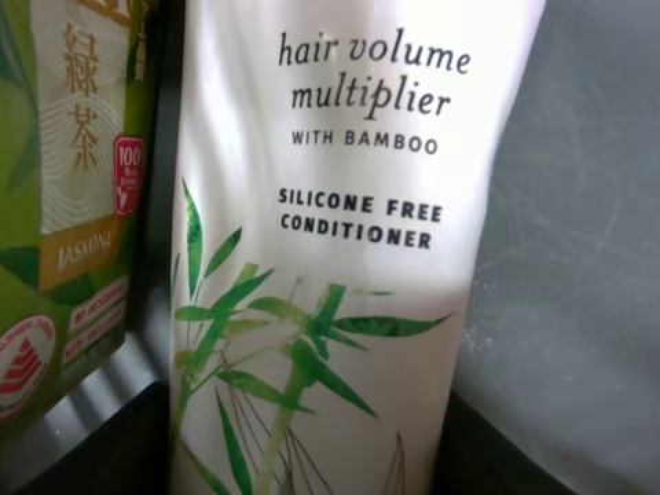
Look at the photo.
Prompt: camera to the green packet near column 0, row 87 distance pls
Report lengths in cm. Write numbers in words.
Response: five centimetres

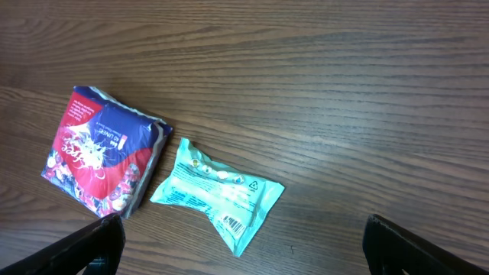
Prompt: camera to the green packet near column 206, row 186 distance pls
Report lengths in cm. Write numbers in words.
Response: twenty-six centimetres

